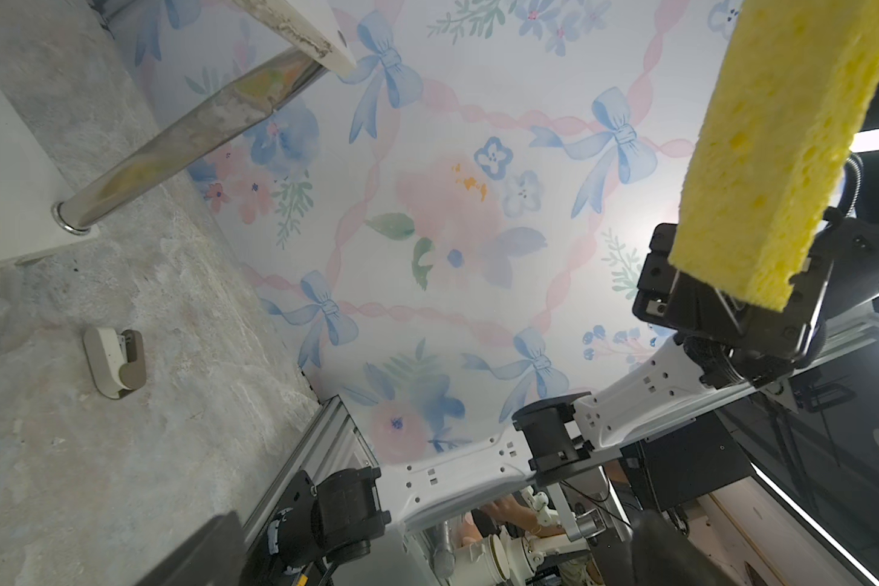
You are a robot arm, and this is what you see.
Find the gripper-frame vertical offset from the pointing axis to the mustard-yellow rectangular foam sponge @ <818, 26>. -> Up 104 millimetres.
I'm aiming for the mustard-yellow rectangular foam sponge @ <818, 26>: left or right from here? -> Right.
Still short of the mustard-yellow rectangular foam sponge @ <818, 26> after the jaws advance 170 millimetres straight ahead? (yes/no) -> No.
